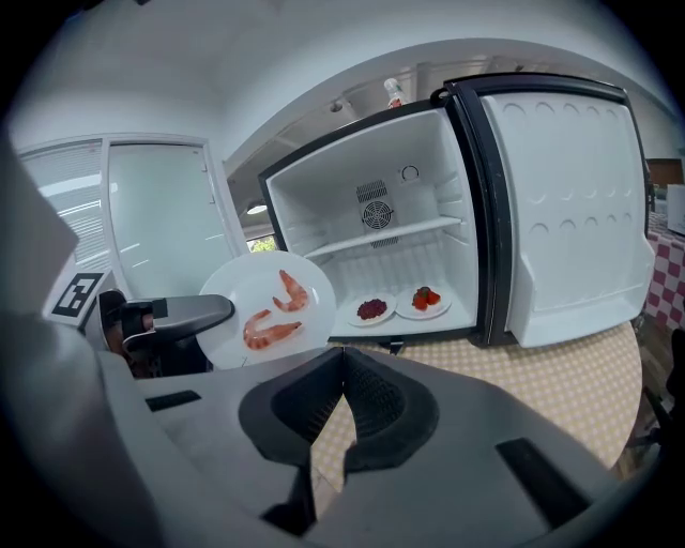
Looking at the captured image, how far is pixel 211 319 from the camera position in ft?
0.382

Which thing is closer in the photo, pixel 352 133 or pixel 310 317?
pixel 310 317

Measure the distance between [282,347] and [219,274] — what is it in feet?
0.366

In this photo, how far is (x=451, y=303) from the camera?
0.348 metres

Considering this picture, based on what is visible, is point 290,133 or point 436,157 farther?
point 290,133

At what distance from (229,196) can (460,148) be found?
5.868 feet

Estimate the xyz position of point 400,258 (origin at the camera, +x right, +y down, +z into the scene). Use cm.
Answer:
(17.6, -3.5, 48.5)

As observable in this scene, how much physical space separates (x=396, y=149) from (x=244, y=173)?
3789mm

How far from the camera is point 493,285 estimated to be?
0.213 metres

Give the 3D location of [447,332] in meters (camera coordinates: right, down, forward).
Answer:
(0.227, 0.137, 0.306)

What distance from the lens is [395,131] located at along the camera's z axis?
0.758 feet

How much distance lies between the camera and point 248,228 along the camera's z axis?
355.0 cm

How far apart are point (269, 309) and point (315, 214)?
0.380 metres

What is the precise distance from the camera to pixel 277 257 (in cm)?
19.3

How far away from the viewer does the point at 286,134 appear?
2.535 metres

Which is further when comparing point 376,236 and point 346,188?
point 346,188

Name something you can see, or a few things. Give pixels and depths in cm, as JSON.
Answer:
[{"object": "shrimp plate", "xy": [270, 309], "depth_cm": 15.3}]

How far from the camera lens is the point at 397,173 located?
15.99 inches
